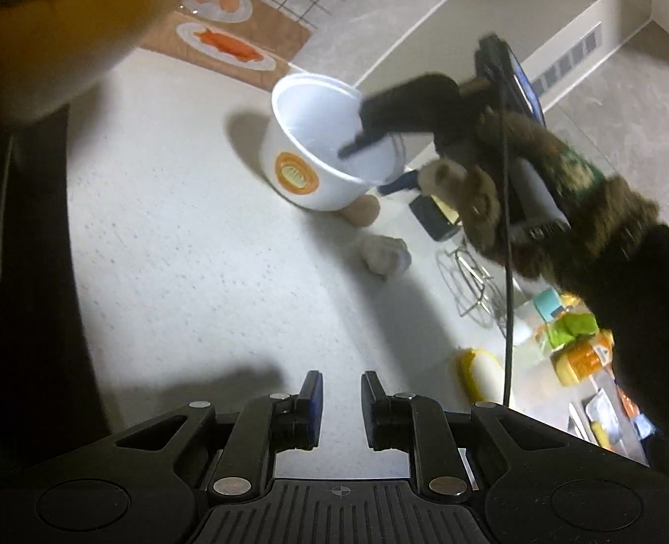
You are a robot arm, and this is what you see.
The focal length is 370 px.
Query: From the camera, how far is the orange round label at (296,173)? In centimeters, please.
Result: 30.7cm or so.
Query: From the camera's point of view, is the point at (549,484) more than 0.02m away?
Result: yes
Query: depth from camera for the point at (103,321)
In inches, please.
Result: Approximately 6.0in.
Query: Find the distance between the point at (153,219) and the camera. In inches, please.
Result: It's about 8.5in away.
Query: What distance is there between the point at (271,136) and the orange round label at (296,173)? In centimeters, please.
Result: Estimated: 4.2cm.
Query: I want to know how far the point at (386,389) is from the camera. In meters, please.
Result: The camera is 0.271m from the point at (386,389).
